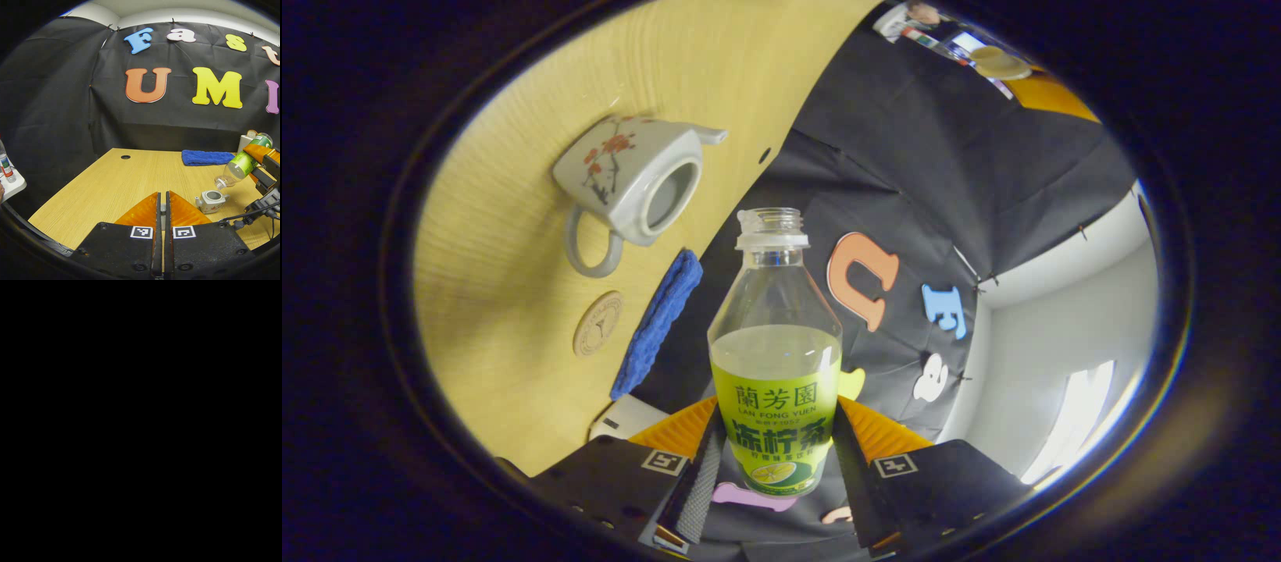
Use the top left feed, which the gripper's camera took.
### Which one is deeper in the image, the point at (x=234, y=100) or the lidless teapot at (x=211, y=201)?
The point at (x=234, y=100)

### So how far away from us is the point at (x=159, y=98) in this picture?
74.1 centimetres

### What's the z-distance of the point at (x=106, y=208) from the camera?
28.2 centimetres

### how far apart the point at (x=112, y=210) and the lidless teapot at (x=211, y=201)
25.4 centimetres

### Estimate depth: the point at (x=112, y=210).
27.5 centimetres

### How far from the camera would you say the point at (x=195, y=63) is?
62.4 centimetres

